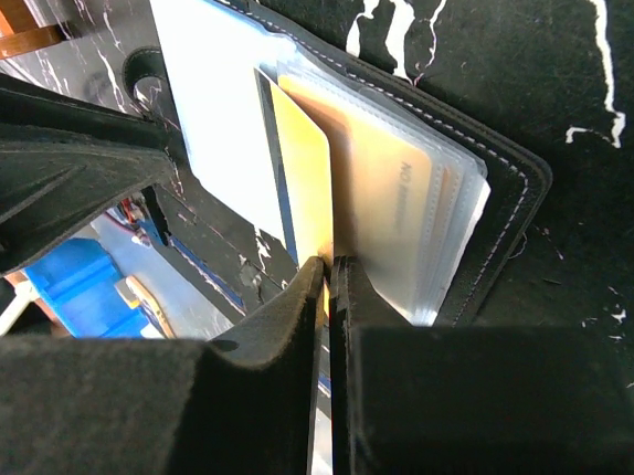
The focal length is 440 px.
Q: The distance from the gripper fingertips to the card holder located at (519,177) is what, in mm?
A: The gap is 74 mm.
